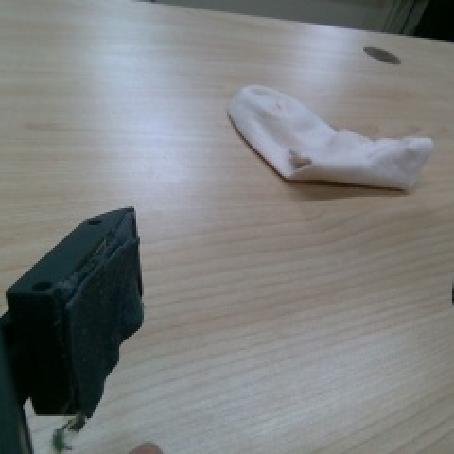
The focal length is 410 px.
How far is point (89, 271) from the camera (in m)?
0.073
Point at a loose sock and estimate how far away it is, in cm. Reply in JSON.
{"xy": [324, 146], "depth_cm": 28.3}
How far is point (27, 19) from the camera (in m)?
0.328
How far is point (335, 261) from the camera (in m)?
0.212
